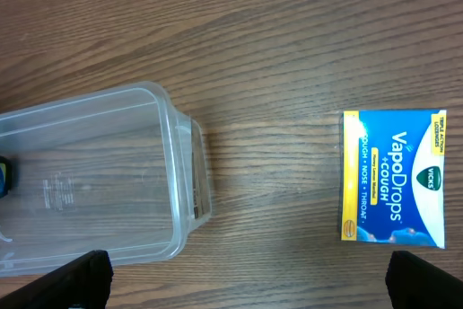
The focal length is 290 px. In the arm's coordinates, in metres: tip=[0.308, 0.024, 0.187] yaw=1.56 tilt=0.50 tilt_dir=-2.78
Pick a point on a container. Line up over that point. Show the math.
Container: at (102, 148)
Where the gripper would land: (284, 201)
Offset right in the image ≈ -0.211 m
Offset up in the image ≈ 0.055 m
Image right, in the arm's axes = (cos(yaw), sin(yaw)) = (cos(1.56), sin(1.56)) = (0.011, 1.000)
Image up, in the arm's axes = (-sin(yaw), cos(yaw)) = (-1.000, 0.011)
Move = offset right × image right + offset up × image up = -0.211 × (0.011, 1.000) + 0.055 × (-1.000, 0.011) = (-0.057, -0.210) m
New position = tip + move = (0.308, 0.024) + (-0.057, -0.210) = (0.251, -0.186) m
Distance to move = √((-0.057)² + (-0.210)²) = 0.218 m
Already lined up (within 0.02 m)? 0.218 ≥ 0.02, so no
